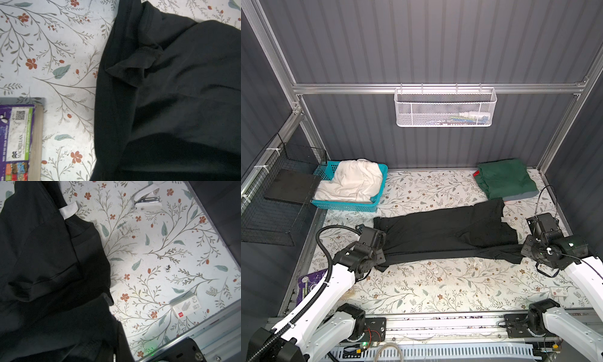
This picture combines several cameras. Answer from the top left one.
- Should the hand be moved left or right to match up with the purple book seen at (1, 141)?
- Left
- Is the tool tip left of the dark cloth seen at (173, 109)? Answer yes or no.
- Yes
- If we only count the gripper's forward direction, how far is the purple book seen at (1, 141) from the fingertips (centimetres)?
- 3.4 cm
- how far till the fingertips are even with the dark cloth seen at (173, 109)
(Unit: centimetres)
- 8.5 cm
